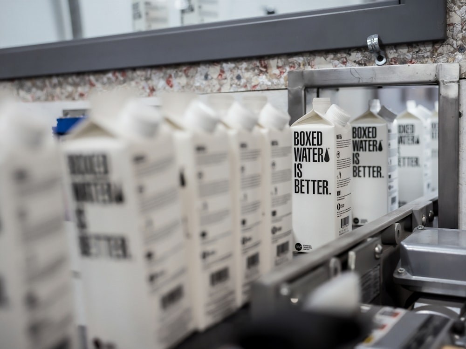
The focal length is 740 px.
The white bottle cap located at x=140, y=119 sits 0.695 metres from the camera.
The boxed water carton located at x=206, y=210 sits 0.770 metres from the camera.
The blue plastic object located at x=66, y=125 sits 1.216 metres from the camera.
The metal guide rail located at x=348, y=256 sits 0.875 metres from the camera.
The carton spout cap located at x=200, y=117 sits 0.769 metres from the camera.
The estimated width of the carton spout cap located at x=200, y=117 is 0.035 metres.
